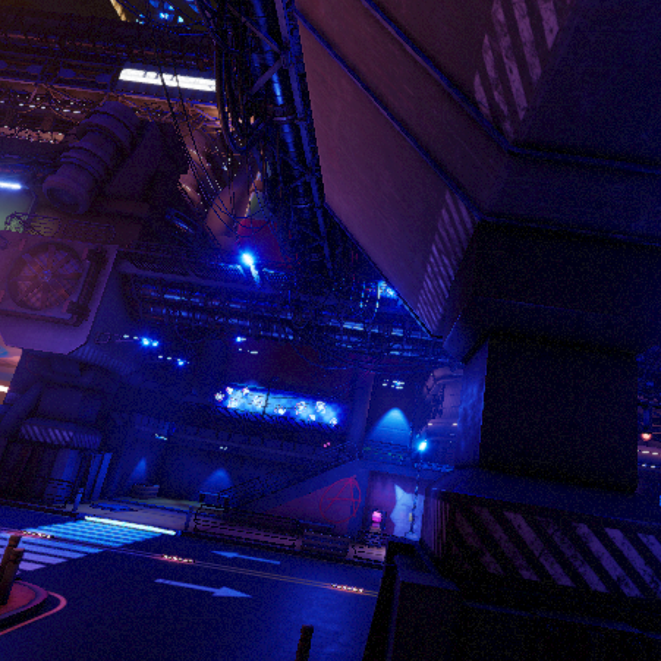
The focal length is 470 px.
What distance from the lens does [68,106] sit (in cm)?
5819

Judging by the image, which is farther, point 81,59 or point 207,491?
point 81,59

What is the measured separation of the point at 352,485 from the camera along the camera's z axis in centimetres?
2827

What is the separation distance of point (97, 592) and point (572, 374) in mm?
12770

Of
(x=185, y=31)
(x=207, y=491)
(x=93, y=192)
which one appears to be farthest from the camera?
(x=185, y=31)

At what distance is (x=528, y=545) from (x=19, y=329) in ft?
88.1

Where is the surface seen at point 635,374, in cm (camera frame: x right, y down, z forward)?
(436, 63, 631)

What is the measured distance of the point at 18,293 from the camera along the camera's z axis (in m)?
25.3

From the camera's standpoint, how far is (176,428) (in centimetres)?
3683

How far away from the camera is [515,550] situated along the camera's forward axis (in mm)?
5355

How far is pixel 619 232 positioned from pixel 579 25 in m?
3.37

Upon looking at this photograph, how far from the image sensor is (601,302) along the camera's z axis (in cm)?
617

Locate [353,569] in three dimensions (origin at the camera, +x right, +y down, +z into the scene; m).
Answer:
(1.11, 10.41, 20.29)

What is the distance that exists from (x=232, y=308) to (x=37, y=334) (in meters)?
9.54

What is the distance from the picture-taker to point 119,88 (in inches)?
2135

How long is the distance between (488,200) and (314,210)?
14367 millimetres

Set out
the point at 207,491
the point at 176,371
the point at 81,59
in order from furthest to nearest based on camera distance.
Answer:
1. the point at 81,59
2. the point at 176,371
3. the point at 207,491

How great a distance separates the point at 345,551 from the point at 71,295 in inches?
719

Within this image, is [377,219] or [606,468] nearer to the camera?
[606,468]

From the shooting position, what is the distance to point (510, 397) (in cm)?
637

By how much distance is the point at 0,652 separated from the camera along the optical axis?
28.3 ft

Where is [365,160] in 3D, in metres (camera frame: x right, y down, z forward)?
(0.72, -3.27, 9.06)

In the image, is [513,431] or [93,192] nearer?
[513,431]
